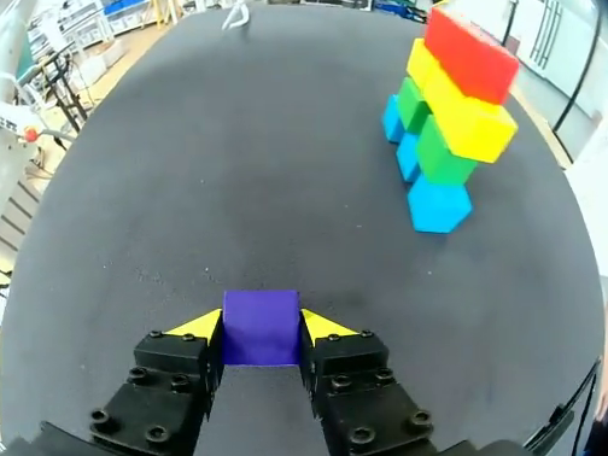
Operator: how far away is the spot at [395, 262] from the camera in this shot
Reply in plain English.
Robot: In camera coordinates, the spot at [395, 262] has a depth of 145 mm.
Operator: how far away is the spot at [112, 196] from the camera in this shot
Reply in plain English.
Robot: In camera coordinates, the spot at [112, 196] has a depth of 156 mm.
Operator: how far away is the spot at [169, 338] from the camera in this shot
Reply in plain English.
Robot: In camera coordinates, the spot at [169, 338] has a depth of 69 mm.
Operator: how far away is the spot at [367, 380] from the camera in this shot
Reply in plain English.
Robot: In camera coordinates, the spot at [367, 380] has a depth of 66 mm.
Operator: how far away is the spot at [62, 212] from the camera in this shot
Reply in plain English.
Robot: In camera coordinates, the spot at [62, 212] has a depth of 146 mm.
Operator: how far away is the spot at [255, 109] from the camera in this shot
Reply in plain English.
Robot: In camera coordinates, the spot at [255, 109] has a depth of 207 mm.
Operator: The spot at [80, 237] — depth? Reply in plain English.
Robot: From the viewpoint of this photo, the spot at [80, 237] is 138 mm away.
